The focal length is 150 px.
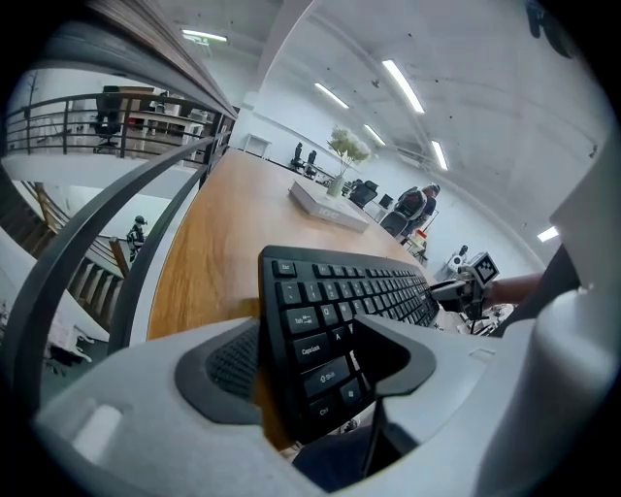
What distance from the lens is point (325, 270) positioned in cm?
13.5

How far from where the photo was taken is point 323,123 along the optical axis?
4.459m

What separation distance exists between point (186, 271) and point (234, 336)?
8.6cm

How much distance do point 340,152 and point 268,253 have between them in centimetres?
56.7

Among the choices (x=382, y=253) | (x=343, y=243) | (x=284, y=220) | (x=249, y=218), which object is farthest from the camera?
(x=382, y=253)

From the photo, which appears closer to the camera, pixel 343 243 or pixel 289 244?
pixel 289 244

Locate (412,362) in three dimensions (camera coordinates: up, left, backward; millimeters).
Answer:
(-54, -48, -49)

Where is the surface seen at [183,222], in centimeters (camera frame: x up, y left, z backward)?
(3.0, 15.9, -15.1)

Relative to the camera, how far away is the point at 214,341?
64 mm

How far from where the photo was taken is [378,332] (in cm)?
7.8

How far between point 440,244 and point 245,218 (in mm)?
5496

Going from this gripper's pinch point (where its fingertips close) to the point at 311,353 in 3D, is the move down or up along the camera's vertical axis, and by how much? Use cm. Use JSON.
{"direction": "down", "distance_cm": 2.7}

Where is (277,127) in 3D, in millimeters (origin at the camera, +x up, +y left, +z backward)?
(4124, 1092, -4179)

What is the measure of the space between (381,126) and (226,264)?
259.73 inches

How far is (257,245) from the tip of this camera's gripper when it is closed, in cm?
12.6

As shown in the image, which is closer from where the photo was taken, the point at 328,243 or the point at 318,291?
the point at 318,291

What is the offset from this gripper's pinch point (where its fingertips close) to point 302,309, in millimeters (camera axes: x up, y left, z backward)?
(5, 14, 2)

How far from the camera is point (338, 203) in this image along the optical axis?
520 mm

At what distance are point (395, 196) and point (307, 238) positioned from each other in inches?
240.53

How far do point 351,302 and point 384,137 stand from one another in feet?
22.551

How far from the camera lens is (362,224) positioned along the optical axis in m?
0.518

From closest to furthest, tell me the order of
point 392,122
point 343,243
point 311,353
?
1. point 311,353
2. point 343,243
3. point 392,122

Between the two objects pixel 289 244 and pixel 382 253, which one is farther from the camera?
pixel 382 253

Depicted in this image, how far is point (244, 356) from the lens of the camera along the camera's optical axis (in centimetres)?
7.7

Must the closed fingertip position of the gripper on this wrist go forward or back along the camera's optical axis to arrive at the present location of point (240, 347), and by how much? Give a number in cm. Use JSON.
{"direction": "back", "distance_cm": 3.5}

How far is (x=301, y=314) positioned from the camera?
0.106 metres

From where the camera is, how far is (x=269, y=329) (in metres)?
0.096
